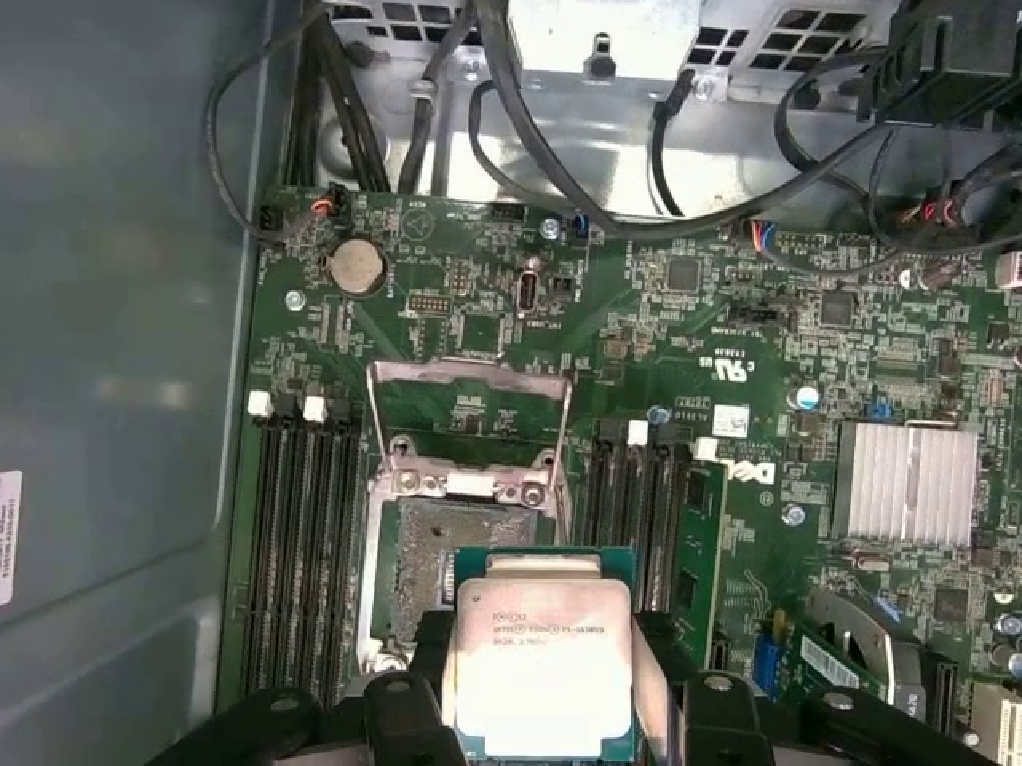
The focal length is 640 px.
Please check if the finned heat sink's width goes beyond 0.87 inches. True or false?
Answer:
True
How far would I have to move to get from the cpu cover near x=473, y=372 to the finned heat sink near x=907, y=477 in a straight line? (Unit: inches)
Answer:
6.3
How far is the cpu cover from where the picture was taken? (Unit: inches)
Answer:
9.4
